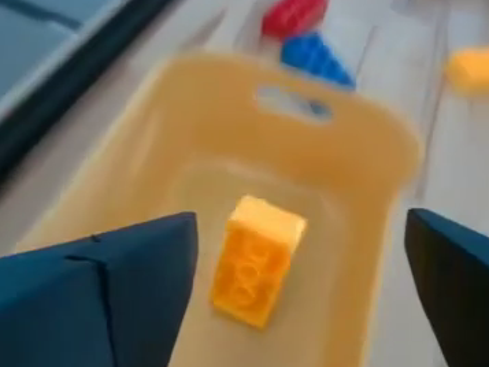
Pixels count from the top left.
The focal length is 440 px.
Tell me the width of the yellow block in the real world. No need to be exact. Reply in plain English.

Roughly 3 cm.

What's the depth of the orange bin in this frame? No need to be exact. Reply in plain English.

I'd estimate 24 cm.

How far from the camera would you say the yellow block is? No need to be exact. Reply in plain English.

21 cm from the camera.

